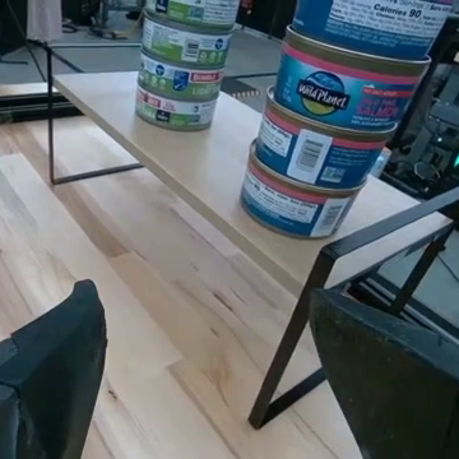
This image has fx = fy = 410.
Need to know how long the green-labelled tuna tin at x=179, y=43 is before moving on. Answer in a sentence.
Measured along its longest side, the green-labelled tuna tin at x=179, y=43 is about 3.1 inches.
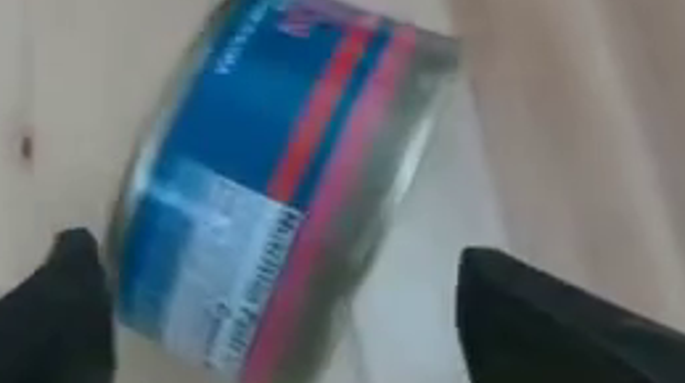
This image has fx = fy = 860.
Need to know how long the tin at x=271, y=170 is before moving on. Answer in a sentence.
Measured along its longest side, the tin at x=271, y=170 is about 2.8 inches.
